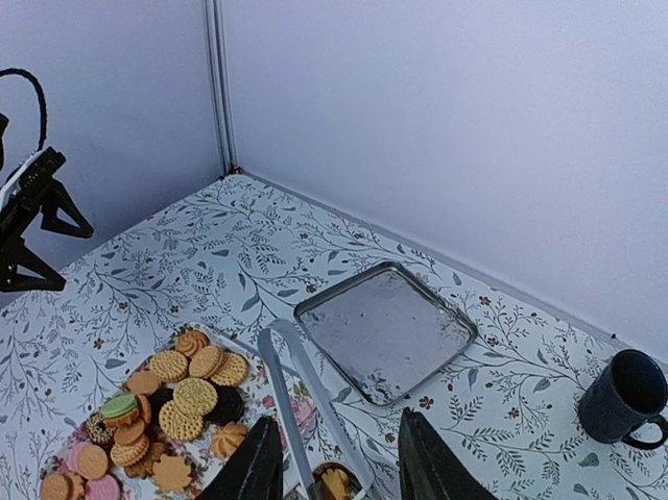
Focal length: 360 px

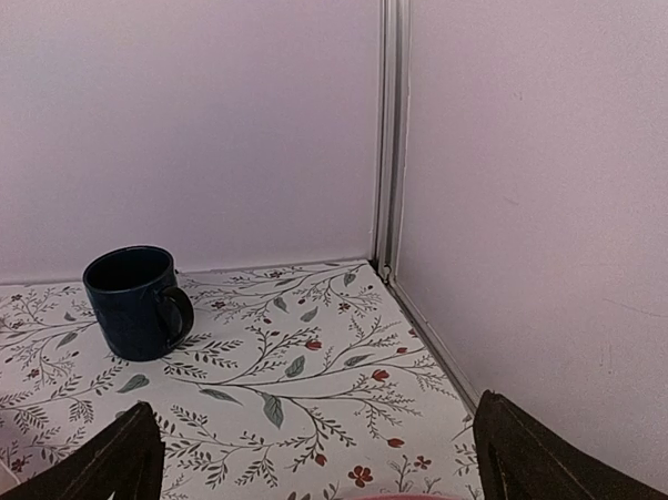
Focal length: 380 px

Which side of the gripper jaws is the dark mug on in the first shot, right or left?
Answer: right
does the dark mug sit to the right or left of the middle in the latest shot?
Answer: left
